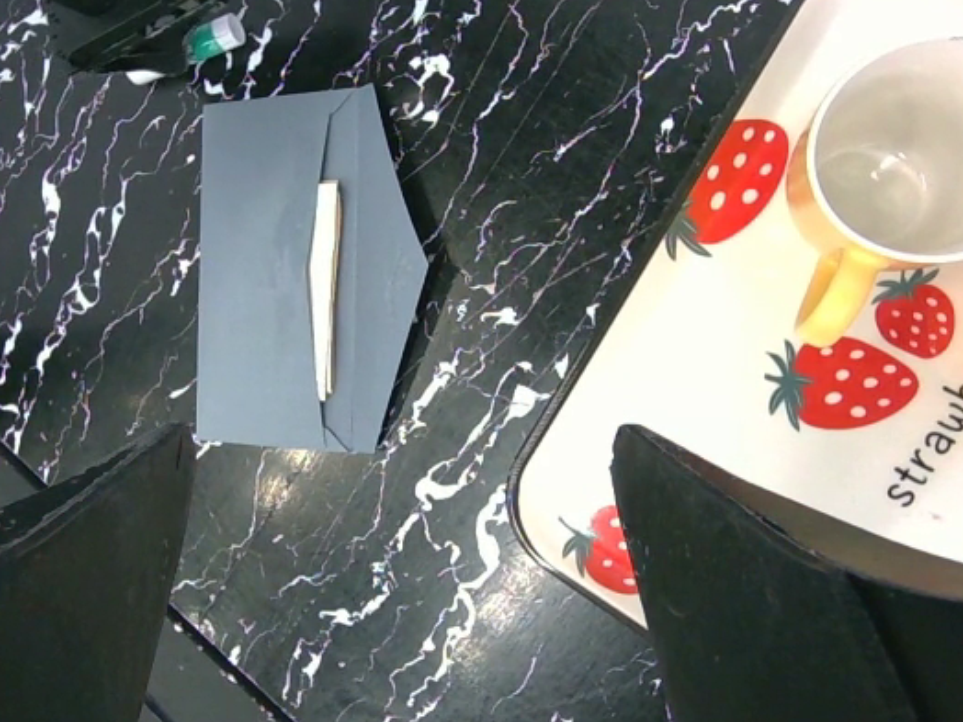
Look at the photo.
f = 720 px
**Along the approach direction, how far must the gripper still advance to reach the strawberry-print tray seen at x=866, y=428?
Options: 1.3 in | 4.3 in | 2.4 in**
4.3 in

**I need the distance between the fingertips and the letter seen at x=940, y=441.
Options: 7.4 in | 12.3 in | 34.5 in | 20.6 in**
12.3 in

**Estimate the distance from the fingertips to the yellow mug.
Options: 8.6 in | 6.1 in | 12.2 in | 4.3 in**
12.2 in

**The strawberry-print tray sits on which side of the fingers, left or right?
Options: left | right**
right

